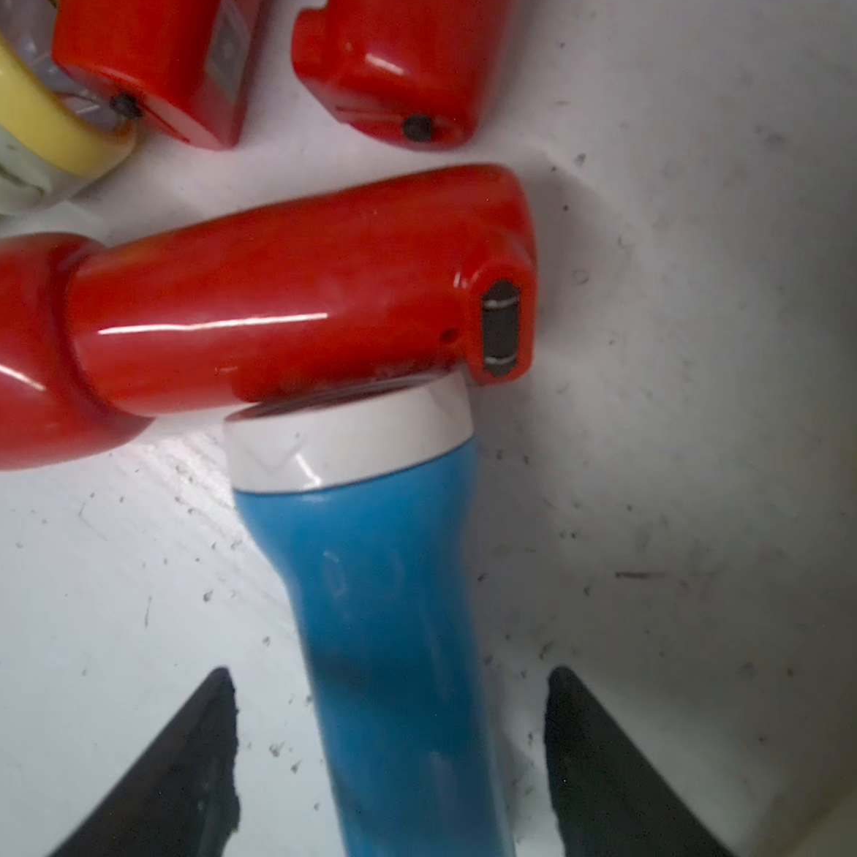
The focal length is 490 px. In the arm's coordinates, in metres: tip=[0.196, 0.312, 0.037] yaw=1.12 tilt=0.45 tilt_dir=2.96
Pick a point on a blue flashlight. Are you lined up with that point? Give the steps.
Blue flashlight: at (376, 624)
Going straight down, the gripper lands at: (394, 694)
Offset right in the image ≈ -0.002 m
Offset up in the image ≈ 0.017 m
Image right, in the arm's axes = (cos(yaw), sin(yaw)) = (cos(1.12), sin(1.12)) = (0.436, 0.900)
Image up, in the arm's axes = (-sin(yaw), cos(yaw)) = (-0.900, 0.436)
Move = offset right × image right + offset up × image up = -0.002 × (0.436, 0.900) + 0.017 × (-0.900, 0.436) = (-0.016, 0.006) m
Target = tip + move = (0.196, 0.312) + (-0.016, 0.006) = (0.180, 0.318) m
Distance to move = √((-0.016)² + 0.006²) = 0.017 m
Lined up (within 0.02 m)? 0.017 < 0.02, so yes
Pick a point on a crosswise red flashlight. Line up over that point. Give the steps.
Crosswise red flashlight: at (224, 313)
Going straight down, the gripper lands at: (394, 694)
Offset right in the image ≈ -0.032 m
Offset up in the image ≈ 0.068 m
Image right, in the arm's axes = (cos(yaw), sin(yaw)) = (cos(1.12), sin(1.12)) = (0.436, 0.900)
Image up, in the arm's axes = (-sin(yaw), cos(yaw)) = (-0.900, 0.436)
Move = offset right × image right + offset up × image up = -0.032 × (0.436, 0.900) + 0.068 × (-0.900, 0.436) = (-0.075, 0.001) m
Target = tip + move = (0.196, 0.312) + (-0.075, 0.001) = (0.121, 0.313) m
Distance to move = √((-0.075)² + 0.001²) = 0.075 m
Lined up before moving (within 0.02 m)? 0.075 ≥ 0.02, so no
